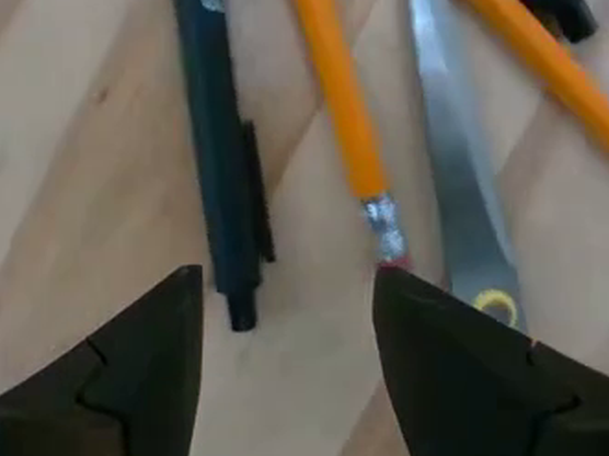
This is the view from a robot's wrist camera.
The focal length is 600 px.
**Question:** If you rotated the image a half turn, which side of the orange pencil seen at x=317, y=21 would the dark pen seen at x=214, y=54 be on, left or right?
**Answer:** right

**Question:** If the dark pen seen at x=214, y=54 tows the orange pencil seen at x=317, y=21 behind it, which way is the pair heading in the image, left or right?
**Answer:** left

